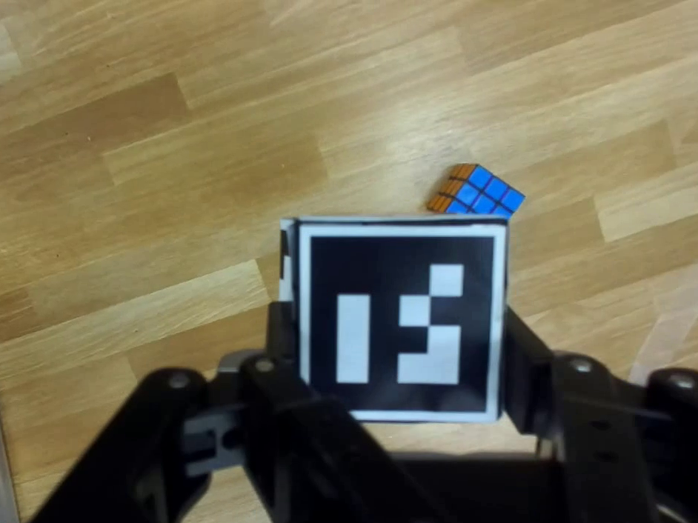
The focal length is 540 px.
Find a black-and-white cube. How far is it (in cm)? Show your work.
Location: (398, 278)
Endpoints: (297, 319), (502, 319)
Apparent size = 502 - 297 = 205 px
Real size: about 5.5 cm
Depth = focal length * real size / apparent size = 540 * 5.5 / 205 = 14.5 cm
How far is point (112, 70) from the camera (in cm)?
28.8
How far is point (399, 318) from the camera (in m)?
0.147
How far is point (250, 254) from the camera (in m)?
0.306
